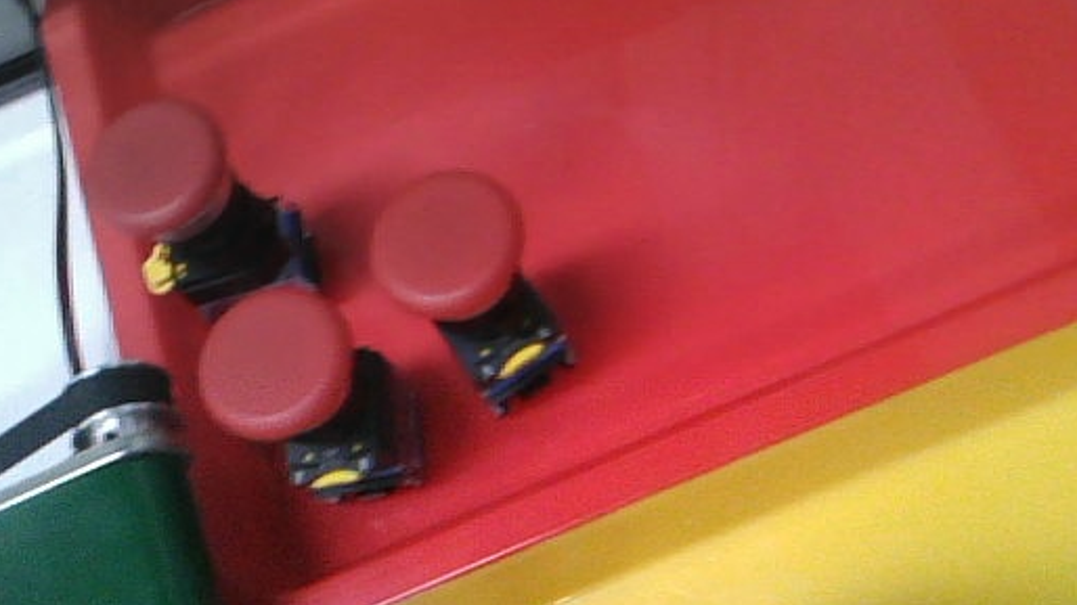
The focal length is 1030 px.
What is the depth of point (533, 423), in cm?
31.1
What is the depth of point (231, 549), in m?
0.283
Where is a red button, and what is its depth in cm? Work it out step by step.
Pixel: (447, 239)
Edges: (371, 245), (520, 245)
Span in the image = 520 − 371 = 149 px
Physical span ≈ 3.7 cm
Distance = focal length × physical span ÷ span in the image = 1030 × 3.7 ÷ 149 = 25.6 cm
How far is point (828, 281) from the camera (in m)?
0.311
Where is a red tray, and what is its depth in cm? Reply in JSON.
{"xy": [805, 195], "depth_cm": 32.0}
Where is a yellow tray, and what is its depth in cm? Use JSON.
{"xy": [979, 564], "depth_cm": 28.4}
